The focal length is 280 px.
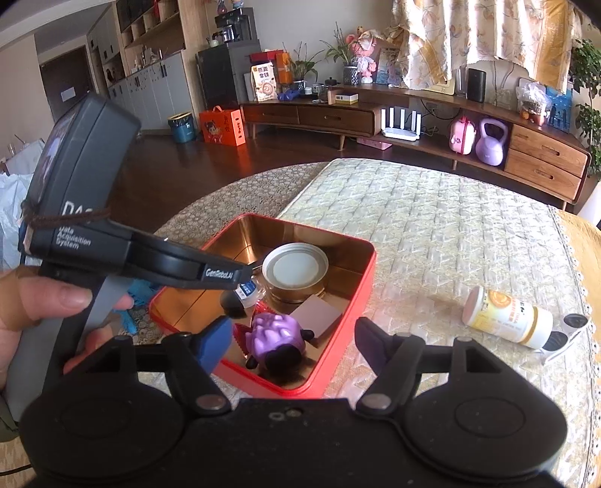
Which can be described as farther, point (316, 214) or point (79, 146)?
point (316, 214)

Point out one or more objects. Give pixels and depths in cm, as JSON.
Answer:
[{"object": "purple toy", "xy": [276, 334], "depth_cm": 23.0}]

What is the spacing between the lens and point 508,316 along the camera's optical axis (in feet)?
0.712

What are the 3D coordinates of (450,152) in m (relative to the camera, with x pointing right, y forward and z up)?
(0.909, 1.369, 0.601)

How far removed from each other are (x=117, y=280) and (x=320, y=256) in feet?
0.757

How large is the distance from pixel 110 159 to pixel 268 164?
5.966 feet

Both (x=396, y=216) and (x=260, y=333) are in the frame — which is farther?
(x=396, y=216)

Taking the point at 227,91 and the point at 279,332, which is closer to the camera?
the point at 279,332

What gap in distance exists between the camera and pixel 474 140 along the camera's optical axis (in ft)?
4.182

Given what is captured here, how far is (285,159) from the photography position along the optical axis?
182.7 cm

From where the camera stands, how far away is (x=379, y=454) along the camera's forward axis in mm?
41

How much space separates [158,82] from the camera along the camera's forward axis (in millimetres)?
2469

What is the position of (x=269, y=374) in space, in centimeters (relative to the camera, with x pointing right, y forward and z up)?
(-2.3, 23.2, -10.5)

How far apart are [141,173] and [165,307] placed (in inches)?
93.69

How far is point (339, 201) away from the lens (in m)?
0.470

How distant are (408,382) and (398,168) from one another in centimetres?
53.4

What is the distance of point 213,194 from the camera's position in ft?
1.829

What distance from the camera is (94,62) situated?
292.2cm
